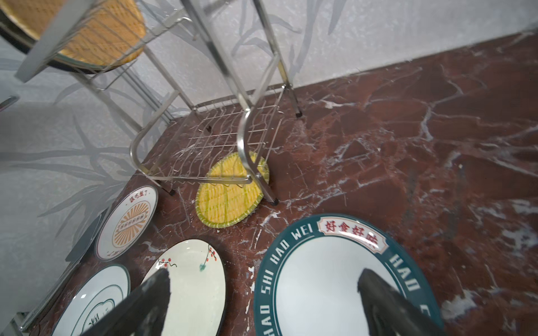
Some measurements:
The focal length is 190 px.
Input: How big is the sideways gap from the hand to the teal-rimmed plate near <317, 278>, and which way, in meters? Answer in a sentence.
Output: The sideways correction needed to align the end effector with the teal-rimmed plate near <317, 278> is 0.077 m to the right.
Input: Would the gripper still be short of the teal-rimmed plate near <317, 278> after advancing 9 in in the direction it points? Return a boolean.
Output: False
